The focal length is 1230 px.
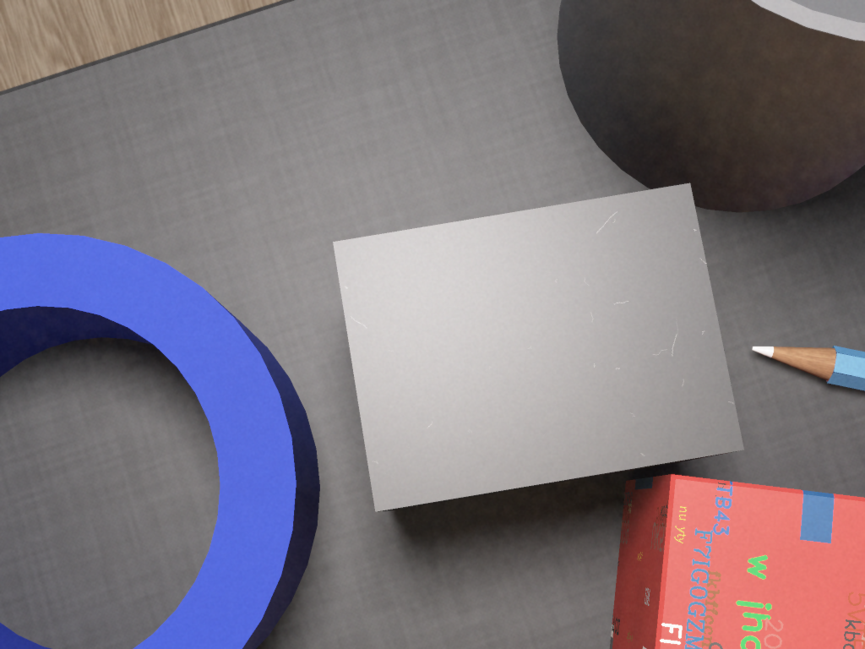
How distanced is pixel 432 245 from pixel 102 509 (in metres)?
0.115

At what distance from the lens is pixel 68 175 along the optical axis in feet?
1.017

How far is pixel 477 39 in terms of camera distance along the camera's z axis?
314 millimetres

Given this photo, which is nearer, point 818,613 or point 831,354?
point 818,613

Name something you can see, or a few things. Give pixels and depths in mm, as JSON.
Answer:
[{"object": "block", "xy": [535, 347], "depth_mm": 237}]

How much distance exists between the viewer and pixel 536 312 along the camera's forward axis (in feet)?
0.781

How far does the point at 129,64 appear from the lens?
1.030 feet

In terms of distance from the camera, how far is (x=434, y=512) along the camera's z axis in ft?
0.973

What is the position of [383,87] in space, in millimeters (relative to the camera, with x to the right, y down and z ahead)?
(-12, -60, 312)

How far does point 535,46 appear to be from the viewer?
1.028 feet

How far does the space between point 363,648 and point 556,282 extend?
0.354 feet

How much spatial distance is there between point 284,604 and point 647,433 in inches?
3.81

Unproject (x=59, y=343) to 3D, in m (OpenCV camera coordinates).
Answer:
(-0.091, 0.005, 0.302)

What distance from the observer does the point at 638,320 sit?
23.8 cm

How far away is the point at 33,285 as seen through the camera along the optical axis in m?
0.257

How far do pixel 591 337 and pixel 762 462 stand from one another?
0.083m

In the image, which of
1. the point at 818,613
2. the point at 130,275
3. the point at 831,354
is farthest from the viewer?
the point at 831,354

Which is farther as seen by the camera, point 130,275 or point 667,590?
point 130,275
